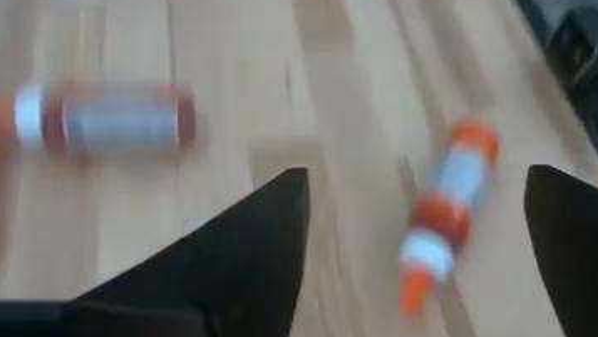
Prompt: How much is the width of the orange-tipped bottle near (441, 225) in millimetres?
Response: 32

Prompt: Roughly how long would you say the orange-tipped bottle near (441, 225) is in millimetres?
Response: 122

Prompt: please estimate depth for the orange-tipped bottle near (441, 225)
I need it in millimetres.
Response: 297

